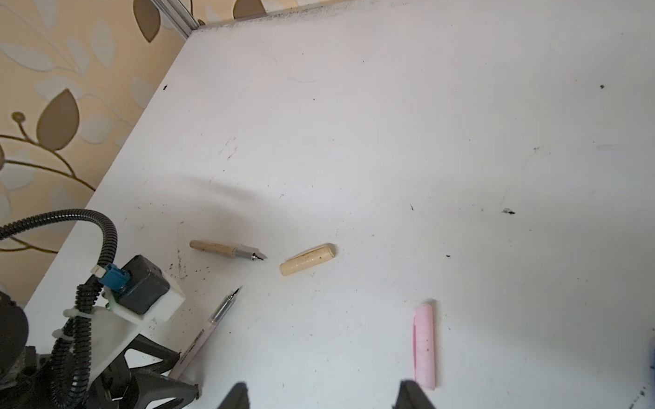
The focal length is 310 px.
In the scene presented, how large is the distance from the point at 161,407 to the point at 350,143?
31.7 cm

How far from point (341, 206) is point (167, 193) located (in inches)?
12.03

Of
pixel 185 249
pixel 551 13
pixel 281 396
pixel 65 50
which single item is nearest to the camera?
pixel 281 396

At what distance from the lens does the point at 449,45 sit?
36.6 cm

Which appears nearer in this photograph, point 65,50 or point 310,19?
point 310,19

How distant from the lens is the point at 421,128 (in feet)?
1.09

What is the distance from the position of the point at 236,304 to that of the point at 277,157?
7.08 inches

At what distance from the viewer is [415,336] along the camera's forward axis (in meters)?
0.24

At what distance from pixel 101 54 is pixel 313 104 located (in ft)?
1.66

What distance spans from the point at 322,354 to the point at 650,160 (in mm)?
289

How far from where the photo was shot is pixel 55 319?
1.541 feet

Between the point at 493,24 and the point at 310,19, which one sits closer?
the point at 493,24

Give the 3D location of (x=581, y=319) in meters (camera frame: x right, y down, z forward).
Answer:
(0.170, 0.073, 0.208)

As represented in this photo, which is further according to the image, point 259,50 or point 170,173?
point 259,50

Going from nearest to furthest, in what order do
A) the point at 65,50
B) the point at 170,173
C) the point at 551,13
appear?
the point at 551,13, the point at 170,173, the point at 65,50

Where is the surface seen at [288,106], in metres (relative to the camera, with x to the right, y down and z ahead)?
(-0.054, -0.128, 0.446)

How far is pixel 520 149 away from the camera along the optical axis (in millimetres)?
278

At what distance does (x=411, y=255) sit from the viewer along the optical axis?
0.28m

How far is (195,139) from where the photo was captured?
0.51 m

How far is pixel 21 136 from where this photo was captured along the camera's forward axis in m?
0.55

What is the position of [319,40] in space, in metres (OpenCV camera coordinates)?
(-0.012, -0.230, 0.481)

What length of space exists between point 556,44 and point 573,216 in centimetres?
17.0

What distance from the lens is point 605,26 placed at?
0.967 ft
